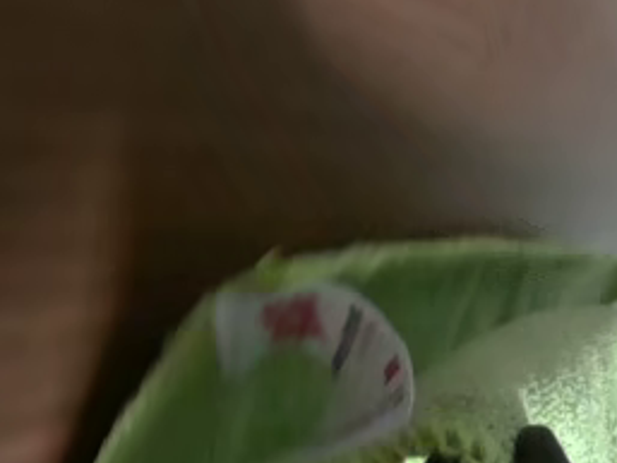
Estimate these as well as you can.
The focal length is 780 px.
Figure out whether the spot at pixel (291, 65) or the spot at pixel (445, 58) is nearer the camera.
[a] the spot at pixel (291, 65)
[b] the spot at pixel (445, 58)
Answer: [a] the spot at pixel (291, 65)
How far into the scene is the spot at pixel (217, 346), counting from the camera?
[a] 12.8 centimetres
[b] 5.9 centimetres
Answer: [a] 12.8 centimetres
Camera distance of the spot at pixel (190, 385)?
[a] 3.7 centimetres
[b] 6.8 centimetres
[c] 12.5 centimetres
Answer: [c] 12.5 centimetres
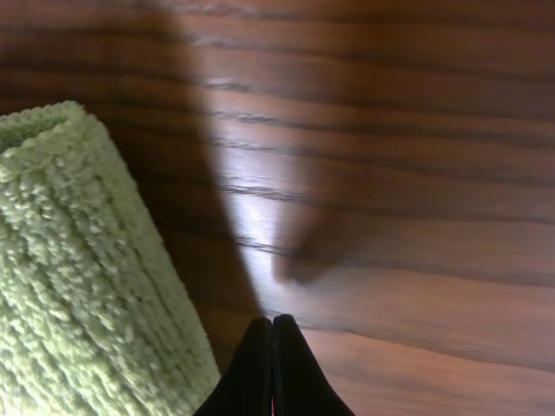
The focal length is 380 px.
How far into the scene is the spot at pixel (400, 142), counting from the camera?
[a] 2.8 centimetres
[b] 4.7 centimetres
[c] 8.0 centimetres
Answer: [c] 8.0 centimetres
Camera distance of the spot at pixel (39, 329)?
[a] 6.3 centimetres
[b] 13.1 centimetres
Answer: [a] 6.3 centimetres
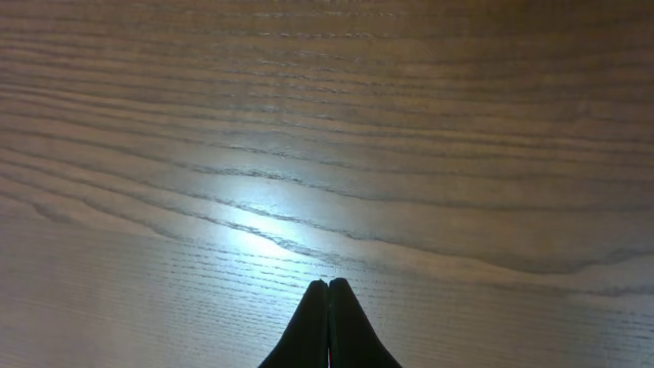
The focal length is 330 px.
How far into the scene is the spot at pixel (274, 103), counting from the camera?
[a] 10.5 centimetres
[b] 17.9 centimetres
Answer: [b] 17.9 centimetres
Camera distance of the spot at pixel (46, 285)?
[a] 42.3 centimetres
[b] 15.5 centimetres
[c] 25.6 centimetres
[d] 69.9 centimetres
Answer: [c] 25.6 centimetres
